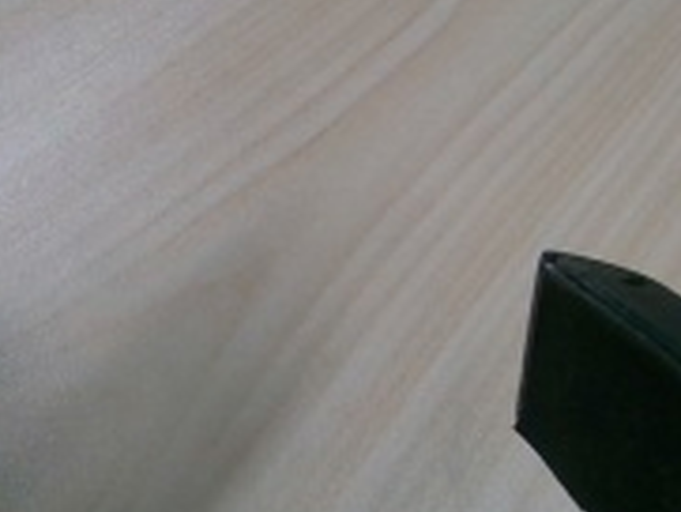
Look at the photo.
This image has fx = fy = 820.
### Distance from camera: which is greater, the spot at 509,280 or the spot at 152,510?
the spot at 509,280

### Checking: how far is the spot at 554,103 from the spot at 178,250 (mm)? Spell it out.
ninety-two millimetres

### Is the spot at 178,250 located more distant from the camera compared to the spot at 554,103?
no

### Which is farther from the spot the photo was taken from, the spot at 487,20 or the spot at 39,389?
the spot at 487,20

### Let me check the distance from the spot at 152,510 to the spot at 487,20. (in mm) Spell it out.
one hundred twenty-four millimetres

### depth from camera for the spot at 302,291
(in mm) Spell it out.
one hundred forty millimetres

